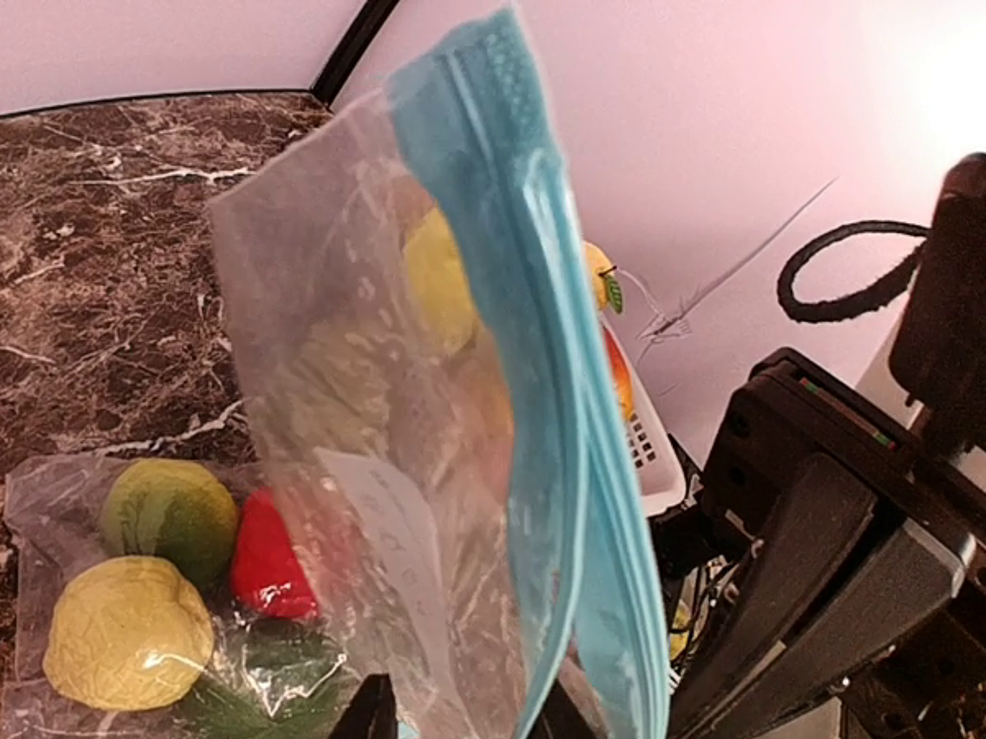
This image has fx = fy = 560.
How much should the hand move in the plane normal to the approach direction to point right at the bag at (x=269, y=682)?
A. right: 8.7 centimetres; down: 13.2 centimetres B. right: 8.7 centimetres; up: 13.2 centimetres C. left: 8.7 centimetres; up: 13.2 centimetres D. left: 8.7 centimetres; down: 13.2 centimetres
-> D
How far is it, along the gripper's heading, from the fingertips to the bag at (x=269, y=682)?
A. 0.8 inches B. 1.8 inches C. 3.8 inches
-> C
